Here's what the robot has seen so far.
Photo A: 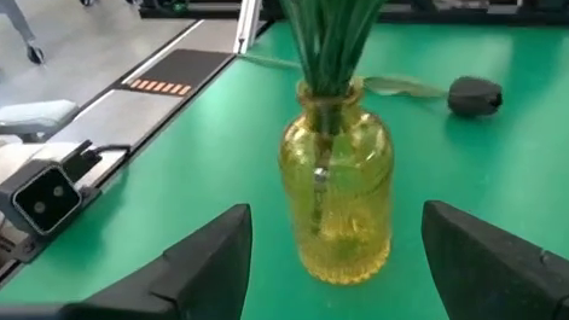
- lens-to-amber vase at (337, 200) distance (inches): 7.6
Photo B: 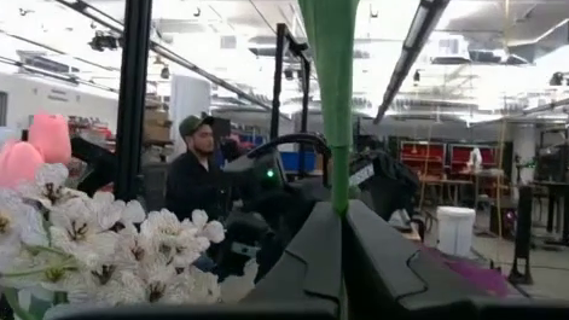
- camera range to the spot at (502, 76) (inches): 188.5
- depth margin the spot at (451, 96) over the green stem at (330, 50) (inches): 187.4
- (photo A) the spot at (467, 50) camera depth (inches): 17.3
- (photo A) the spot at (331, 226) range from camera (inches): 8.1
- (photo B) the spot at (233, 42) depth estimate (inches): 199.8
